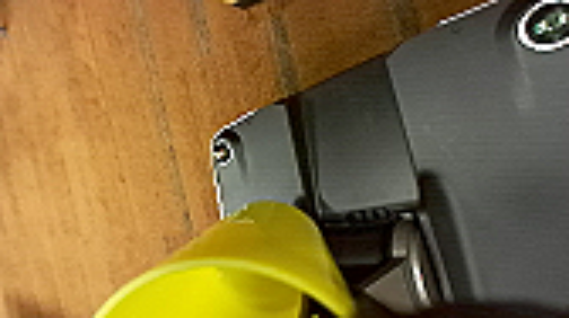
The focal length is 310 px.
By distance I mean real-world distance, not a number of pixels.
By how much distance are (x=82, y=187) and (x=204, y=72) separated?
1214 millimetres

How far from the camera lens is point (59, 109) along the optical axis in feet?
5.867

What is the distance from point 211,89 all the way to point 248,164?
0.511 m

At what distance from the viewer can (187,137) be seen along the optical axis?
1.135 metres

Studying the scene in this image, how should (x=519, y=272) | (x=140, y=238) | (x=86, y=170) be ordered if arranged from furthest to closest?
(x=86, y=170)
(x=140, y=238)
(x=519, y=272)

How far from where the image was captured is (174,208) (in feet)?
4.100

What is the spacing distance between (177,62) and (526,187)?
107.6cm

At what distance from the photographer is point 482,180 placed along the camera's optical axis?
373mm

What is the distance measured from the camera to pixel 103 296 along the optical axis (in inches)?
69.26

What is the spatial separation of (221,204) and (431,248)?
429mm

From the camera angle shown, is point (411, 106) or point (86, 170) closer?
point (411, 106)

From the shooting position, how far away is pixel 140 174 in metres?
1.366

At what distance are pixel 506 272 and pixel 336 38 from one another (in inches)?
23.40

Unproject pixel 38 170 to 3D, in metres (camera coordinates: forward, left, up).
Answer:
(2.135, 1.707, -0.085)

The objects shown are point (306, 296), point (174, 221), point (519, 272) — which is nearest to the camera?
point (306, 296)

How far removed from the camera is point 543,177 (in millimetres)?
346

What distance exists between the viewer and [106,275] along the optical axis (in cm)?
171.9

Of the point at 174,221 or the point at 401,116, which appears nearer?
the point at 401,116

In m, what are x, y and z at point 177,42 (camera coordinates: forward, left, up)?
(1.096, 0.378, 0.419)

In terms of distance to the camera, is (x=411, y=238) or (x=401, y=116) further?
(x=401, y=116)

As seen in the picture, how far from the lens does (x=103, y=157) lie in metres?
1.552

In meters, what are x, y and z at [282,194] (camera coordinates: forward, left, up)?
(0.562, 0.001, -0.066)

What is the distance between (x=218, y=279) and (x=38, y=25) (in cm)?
234.1
